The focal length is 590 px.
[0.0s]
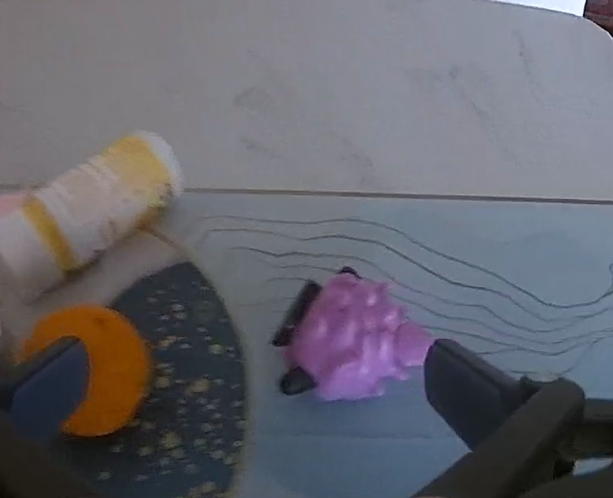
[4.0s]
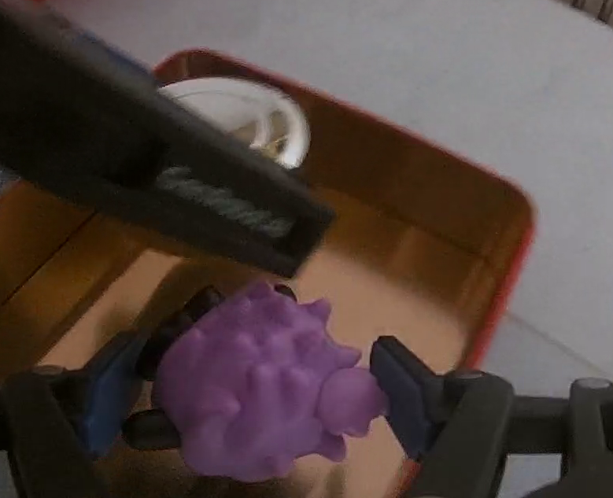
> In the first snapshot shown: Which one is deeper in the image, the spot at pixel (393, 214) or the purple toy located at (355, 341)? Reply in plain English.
The spot at pixel (393, 214) lies farther out.
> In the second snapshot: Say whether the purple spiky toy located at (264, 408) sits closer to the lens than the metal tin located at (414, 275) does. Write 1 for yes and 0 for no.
1
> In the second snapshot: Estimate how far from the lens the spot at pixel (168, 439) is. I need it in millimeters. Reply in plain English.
118 millimeters from the camera.
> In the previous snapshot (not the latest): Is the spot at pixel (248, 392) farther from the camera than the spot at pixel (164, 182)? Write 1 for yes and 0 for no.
0
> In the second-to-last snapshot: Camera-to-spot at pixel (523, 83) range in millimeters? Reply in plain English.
About 409 millimeters from the camera.
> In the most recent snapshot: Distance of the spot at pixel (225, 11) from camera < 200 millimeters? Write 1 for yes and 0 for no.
0
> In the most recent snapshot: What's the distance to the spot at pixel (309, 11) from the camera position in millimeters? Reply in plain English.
403 millimeters, roughly.
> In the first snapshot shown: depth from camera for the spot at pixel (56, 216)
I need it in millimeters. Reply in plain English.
The camera is 260 millimeters from the spot at pixel (56, 216).
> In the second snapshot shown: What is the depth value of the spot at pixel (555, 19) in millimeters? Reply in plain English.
Approximately 420 millimeters.
